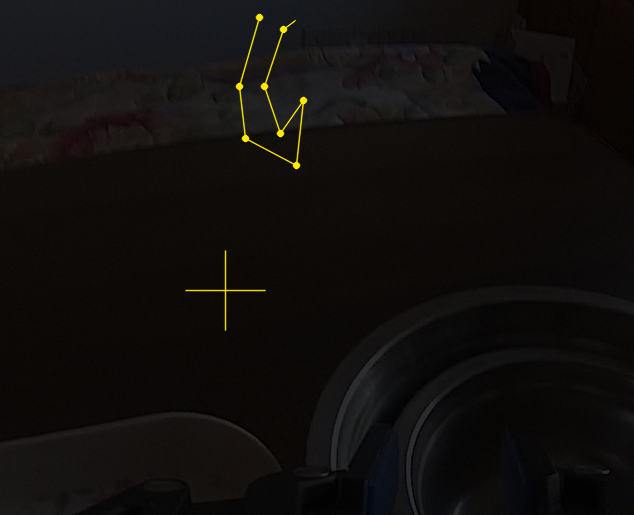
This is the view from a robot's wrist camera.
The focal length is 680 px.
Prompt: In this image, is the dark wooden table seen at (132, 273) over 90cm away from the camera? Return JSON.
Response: {"value": false}

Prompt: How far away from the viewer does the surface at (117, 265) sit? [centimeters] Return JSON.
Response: {"value_cm": 38.0}

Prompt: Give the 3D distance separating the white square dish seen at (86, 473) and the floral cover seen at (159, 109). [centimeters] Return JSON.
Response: {"value_cm": 109.0}

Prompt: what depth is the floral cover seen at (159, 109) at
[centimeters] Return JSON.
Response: {"value_cm": 124.5}

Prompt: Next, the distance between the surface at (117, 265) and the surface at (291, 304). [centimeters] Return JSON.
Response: {"value_cm": 10.8}

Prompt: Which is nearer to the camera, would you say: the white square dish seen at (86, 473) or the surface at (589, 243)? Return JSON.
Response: {"value": "white square dish seen at (86, 473)"}

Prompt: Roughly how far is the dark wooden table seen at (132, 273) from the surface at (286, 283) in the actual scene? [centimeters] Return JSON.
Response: {"value_cm": 8.9}

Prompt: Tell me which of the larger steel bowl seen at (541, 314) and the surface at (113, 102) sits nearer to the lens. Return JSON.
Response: {"value": "larger steel bowl seen at (541, 314)"}

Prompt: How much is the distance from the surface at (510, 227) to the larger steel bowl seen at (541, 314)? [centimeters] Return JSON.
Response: {"value_cm": 20.0}

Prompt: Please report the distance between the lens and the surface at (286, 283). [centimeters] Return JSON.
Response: {"value_cm": 36.7}

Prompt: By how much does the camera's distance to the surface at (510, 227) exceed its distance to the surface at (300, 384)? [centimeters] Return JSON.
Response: {"value_cm": 10.9}

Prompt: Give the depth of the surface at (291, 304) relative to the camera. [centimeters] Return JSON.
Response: {"value_cm": 35.3}

